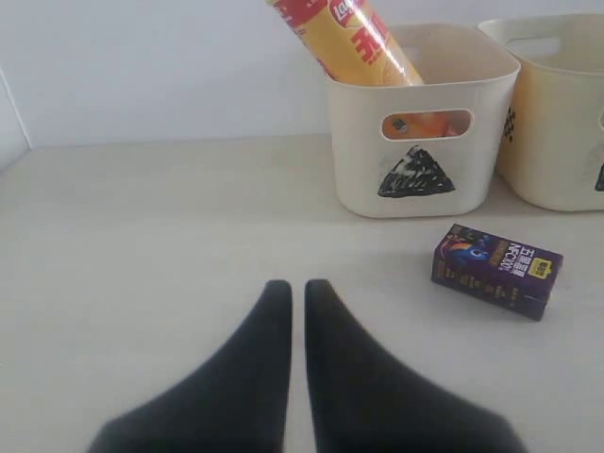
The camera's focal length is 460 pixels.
Query: How far is the spot at <206, 24> to the spot at <527, 14> (inches)? Leave out the unit.
Result: 16.4
Query: depth check: the spot at <206, 24> vs the spot at <340, 186>, which is farther
Result: spot at <206, 24>
Query: I want to know how far the spot at <419, 36> is from the camera. In inches, please. Leave out the unit.
Result: 24.0
Query: Report the depth value at the spot at <199, 345>. In inches, please. Leave out the unit.
Result: 14.3
Query: Depth estimate for the spot at <527, 14>, please. In inches, please. Leave out the unit.
Result: 23.6
Query: Taking 10 in as the threshold, is the spot at <382, 220> beyond it from the camera?
Result: Yes.
